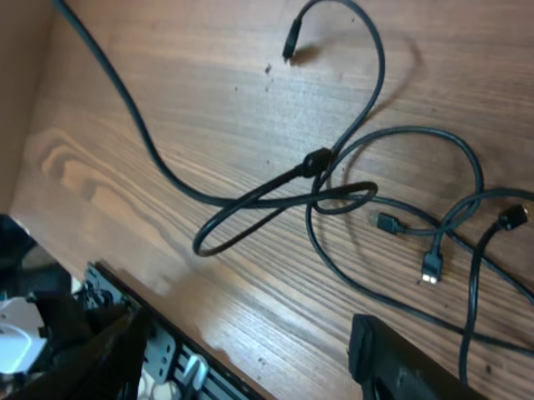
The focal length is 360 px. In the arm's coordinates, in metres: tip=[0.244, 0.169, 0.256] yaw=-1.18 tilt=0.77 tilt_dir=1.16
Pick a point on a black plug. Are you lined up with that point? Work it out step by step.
Black plug: pixel (514, 217)
Going straight down, the gripper lands at: (424, 265)
Offset right in the image ≈ 0.066 m
Offset up in the image ≈ 0.039 m
Image right, in the arm's axes = (cos(yaw), sin(yaw)) = (cos(-1.18), sin(-1.18)) = (0.381, -0.925)
Image up, in the arm's axes = (-sin(yaw), cos(yaw)) = (0.925, 0.381)
Move = offset right × image right + offset up × image up = 0.066 × (0.381, -0.925) + 0.039 × (0.925, 0.381) = (0.061, -0.046) m
Goal = tip + move = (0.244, 0.169) + (0.061, -0.046) = (0.305, 0.123) m
Distance to move = √(0.061² + (-0.046)²) = 0.076 m
Lined up (within 0.02 m)? 0.076 ≥ 0.02, so no
